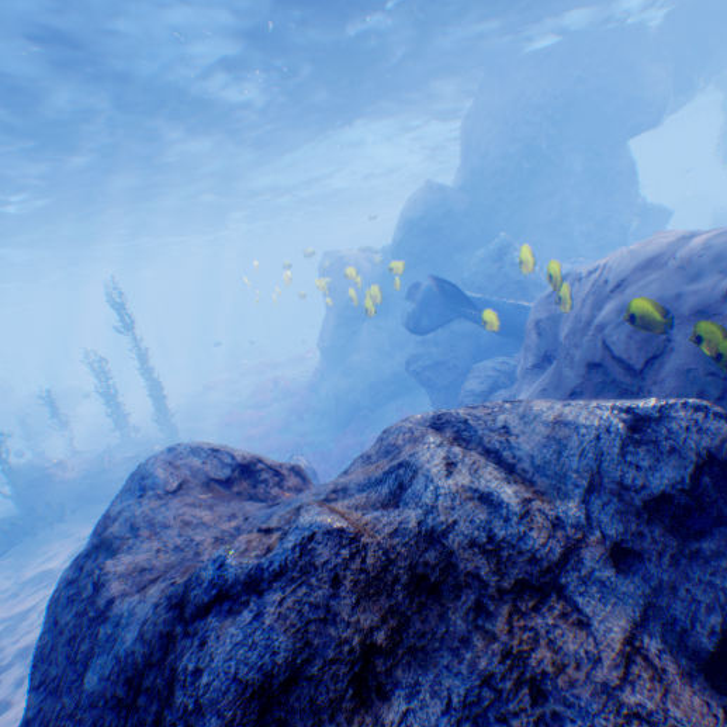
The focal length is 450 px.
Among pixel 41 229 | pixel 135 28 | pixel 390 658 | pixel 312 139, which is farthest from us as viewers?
pixel 41 229

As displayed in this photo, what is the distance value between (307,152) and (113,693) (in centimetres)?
2871

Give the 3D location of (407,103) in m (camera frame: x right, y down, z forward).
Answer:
(2.28, -13.14, 23.31)

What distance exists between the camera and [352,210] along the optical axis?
52681 mm

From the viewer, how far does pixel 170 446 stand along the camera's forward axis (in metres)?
4.82

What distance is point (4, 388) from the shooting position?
3276 centimetres

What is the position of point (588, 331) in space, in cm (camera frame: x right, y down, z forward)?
(300, -42, 587)

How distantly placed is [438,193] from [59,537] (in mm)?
19722

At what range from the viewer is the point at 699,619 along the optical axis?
221 cm

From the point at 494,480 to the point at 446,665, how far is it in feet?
3.61

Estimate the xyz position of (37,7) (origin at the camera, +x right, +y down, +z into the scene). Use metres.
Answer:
(-7.57, -8.27, 11.20)

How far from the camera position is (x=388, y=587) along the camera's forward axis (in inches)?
80.6

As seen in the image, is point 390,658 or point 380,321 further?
point 380,321

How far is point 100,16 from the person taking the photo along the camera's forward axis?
1196cm

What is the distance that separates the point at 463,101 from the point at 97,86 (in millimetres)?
18216

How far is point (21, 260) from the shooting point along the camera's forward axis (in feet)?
118

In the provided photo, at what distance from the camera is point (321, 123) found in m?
23.0

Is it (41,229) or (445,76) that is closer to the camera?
(445,76)

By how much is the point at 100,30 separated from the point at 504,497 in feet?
51.6

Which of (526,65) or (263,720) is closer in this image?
(263,720)

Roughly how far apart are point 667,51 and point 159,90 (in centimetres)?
2269

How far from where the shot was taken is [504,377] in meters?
12.4

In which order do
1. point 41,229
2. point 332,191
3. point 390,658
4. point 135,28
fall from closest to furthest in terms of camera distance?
point 390,658
point 135,28
point 41,229
point 332,191
